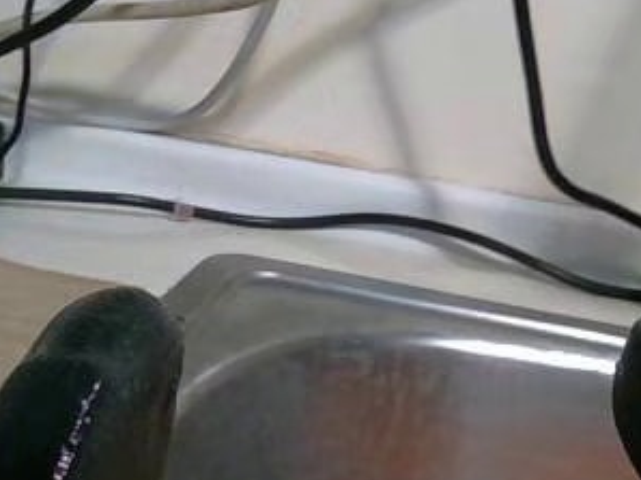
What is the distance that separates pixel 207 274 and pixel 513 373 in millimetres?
136

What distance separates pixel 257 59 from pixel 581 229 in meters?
0.189

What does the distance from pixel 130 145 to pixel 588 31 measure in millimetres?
244

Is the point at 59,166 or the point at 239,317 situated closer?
the point at 239,317

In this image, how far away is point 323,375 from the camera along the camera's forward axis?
33.2 centimetres

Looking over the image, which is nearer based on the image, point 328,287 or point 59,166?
point 328,287

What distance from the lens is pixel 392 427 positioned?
1.139 ft

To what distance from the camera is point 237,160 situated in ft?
1.518

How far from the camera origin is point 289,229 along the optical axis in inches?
17.73

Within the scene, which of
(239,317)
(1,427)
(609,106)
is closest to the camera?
(1,427)

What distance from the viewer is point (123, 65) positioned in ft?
1.524

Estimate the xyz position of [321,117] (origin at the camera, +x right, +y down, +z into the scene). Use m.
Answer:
(0.001, -0.065, 0.456)

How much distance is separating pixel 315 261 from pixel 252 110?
9.8cm

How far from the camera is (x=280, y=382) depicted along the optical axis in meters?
0.319

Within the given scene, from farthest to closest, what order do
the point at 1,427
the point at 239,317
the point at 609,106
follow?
the point at 609,106 → the point at 239,317 → the point at 1,427

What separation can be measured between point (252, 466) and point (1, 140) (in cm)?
24.9

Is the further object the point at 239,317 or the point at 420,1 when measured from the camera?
the point at 420,1

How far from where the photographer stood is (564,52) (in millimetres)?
423

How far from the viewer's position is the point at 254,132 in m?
0.465

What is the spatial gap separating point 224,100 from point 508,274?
0.175 metres

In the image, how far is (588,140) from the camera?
43.3 cm

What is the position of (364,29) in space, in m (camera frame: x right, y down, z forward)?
(0.022, -0.107, 0.437)

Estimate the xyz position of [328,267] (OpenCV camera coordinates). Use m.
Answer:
(0.004, 0.013, 0.408)
